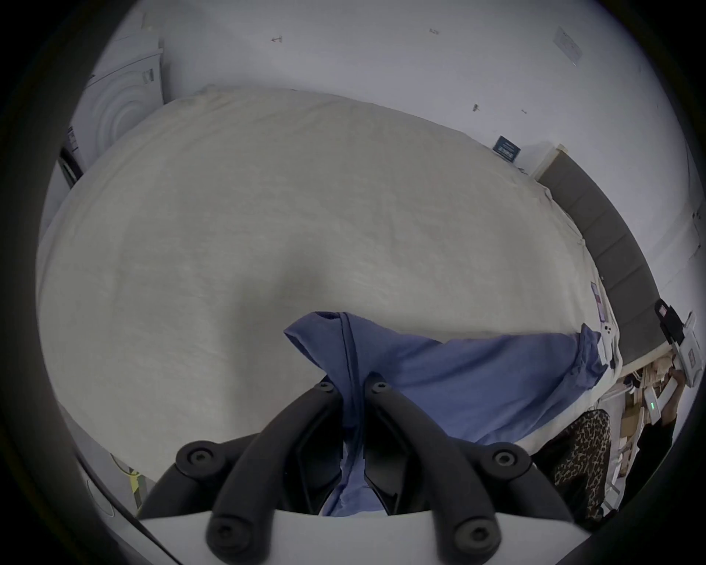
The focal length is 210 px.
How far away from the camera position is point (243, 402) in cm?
13.7

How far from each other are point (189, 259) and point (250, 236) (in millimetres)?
75

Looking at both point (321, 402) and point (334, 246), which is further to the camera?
point (334, 246)

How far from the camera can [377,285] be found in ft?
0.720

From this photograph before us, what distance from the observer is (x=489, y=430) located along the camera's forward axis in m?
0.160

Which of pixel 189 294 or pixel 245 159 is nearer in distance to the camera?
pixel 189 294

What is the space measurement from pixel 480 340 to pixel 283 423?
0.735ft

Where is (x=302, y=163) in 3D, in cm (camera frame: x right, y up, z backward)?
(-8.3, 19.1, -29.3)

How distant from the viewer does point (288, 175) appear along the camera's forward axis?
0.272 metres

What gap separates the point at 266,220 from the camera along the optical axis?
225 millimetres

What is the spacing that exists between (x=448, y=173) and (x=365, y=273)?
37.2 centimetres

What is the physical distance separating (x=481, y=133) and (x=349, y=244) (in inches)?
45.23

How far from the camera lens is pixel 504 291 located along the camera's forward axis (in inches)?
10.79

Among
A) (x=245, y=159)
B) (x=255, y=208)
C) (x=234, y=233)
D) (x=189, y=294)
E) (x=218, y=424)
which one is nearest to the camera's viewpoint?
(x=218, y=424)

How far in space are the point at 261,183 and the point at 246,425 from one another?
0.286 metres

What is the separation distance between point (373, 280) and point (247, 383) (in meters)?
0.158

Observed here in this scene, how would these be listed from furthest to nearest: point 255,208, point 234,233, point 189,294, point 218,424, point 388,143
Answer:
point 388,143 > point 255,208 > point 234,233 > point 189,294 > point 218,424

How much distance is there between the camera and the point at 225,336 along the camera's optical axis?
158 millimetres

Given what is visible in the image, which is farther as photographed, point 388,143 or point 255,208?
point 388,143

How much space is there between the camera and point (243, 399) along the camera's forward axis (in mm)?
138

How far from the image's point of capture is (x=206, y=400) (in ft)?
0.420

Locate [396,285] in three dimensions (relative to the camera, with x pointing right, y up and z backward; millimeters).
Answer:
(47, -2, -226)

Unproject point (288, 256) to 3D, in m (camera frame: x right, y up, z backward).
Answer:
(-0.068, 0.028, -0.211)
